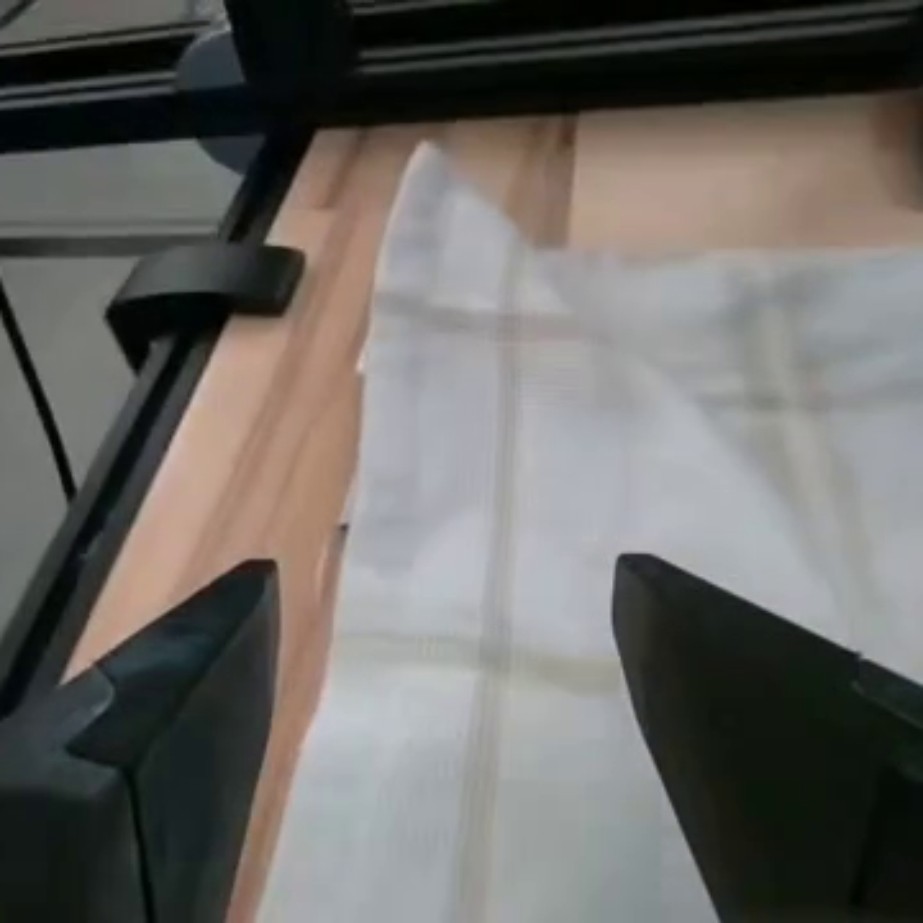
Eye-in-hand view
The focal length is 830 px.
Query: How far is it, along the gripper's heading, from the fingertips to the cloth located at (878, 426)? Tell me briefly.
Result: 3.0 in forward.
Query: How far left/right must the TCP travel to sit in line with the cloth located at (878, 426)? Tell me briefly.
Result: 3.9 in to the right.
